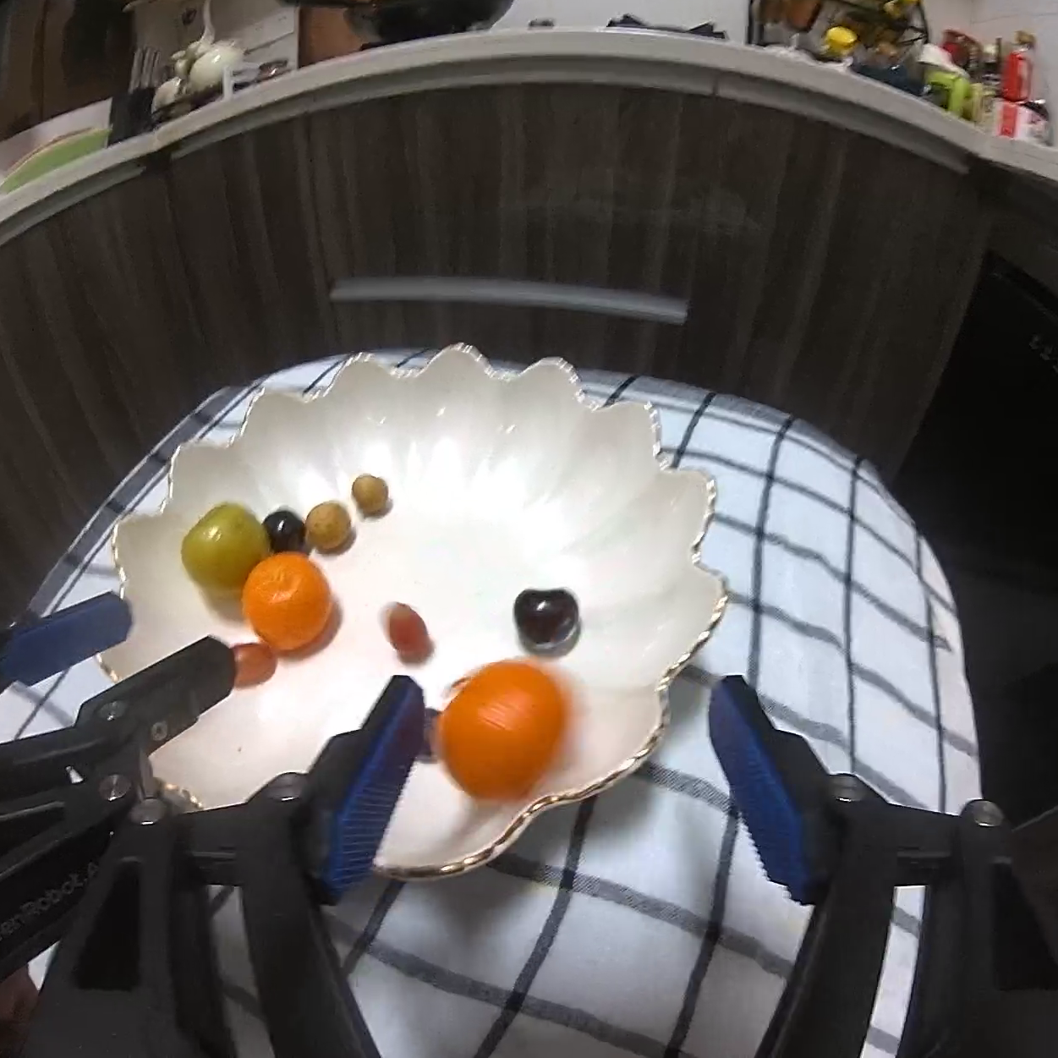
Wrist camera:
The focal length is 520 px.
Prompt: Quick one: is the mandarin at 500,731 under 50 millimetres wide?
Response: Yes

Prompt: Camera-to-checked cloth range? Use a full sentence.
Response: The checked cloth is at a depth of 152 millimetres.

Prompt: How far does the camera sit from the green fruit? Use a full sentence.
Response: The green fruit lies at roughly 208 millimetres from the camera.

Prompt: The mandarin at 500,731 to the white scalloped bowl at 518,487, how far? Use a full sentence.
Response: As the crow flies, the mandarin at 500,731 to the white scalloped bowl at 518,487 is 169 millimetres.

